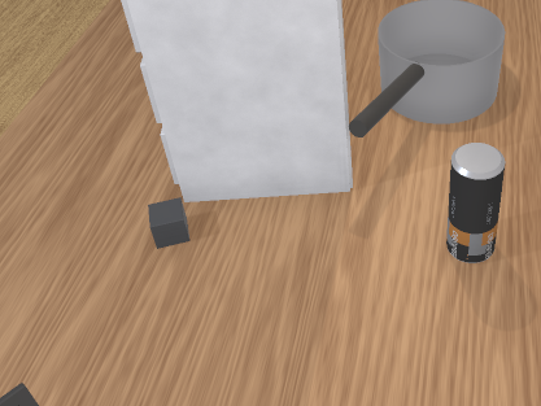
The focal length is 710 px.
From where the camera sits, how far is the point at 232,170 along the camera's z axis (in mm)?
845

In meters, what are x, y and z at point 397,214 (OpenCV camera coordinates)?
(0.148, 0.014, 0.826)

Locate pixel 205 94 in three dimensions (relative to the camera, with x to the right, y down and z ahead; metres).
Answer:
(-0.069, -0.116, 0.767)

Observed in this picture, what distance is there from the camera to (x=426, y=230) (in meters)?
0.80

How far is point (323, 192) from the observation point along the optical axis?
34.08 inches

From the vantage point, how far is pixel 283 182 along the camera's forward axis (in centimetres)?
85.6

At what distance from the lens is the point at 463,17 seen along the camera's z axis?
0.98 m

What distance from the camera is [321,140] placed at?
2.646ft

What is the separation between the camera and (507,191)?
0.83 meters

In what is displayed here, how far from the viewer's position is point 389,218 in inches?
32.41

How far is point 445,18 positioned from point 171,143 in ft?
1.47

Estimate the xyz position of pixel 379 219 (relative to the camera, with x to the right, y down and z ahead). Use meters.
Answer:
(0.126, 0.020, 0.824)

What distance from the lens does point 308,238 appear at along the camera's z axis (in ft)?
2.69
